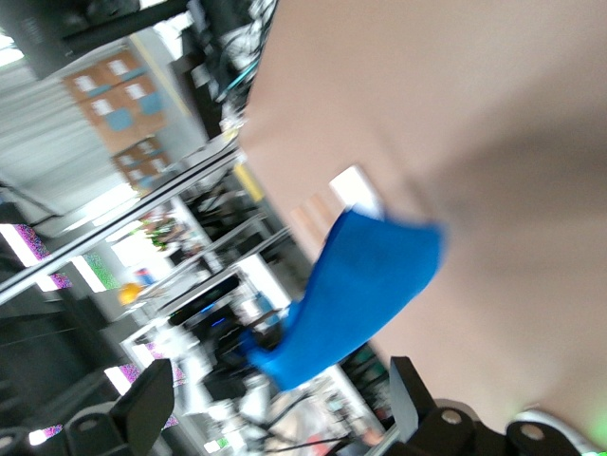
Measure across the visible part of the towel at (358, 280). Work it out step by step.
Real span ≈ 21.1 cm
Endpoints: (274, 382), (406, 223)
Span in the image = √((406 − 274)² + (382 − 223)²) = 207 px
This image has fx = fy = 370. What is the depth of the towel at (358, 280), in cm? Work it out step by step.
Depth = focal length × real span ÷ span in the image = 370 × 21.1 ÷ 207 = 37.7 cm
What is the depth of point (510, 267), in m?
0.566
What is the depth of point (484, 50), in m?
0.415
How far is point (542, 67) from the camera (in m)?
0.375
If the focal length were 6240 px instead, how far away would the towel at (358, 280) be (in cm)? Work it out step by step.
Depth = focal length × real span ÷ span in the image = 6240 × 21.1 ÷ 207 = 636.1 cm
